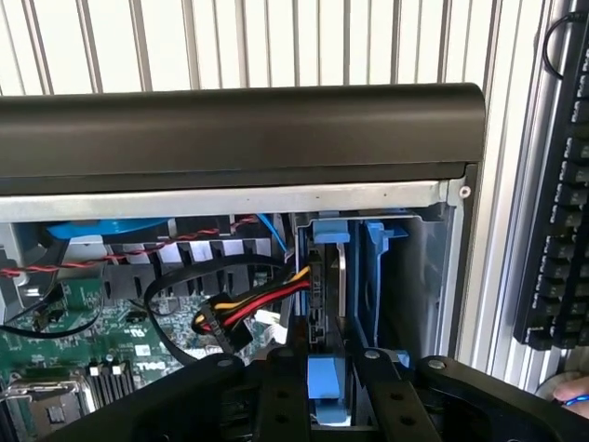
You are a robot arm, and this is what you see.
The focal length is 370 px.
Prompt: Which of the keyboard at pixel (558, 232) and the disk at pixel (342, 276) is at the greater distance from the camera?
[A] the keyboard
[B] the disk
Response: A

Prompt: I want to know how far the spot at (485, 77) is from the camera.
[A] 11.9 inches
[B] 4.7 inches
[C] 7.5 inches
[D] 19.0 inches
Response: A

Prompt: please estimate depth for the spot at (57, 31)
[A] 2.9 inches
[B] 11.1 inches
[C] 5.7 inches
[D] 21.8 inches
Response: B

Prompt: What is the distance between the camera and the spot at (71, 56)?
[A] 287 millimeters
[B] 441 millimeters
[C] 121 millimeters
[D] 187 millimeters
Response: A

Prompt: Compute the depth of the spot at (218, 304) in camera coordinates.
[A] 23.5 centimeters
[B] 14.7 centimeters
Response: B

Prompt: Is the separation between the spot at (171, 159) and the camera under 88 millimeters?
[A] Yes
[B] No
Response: B

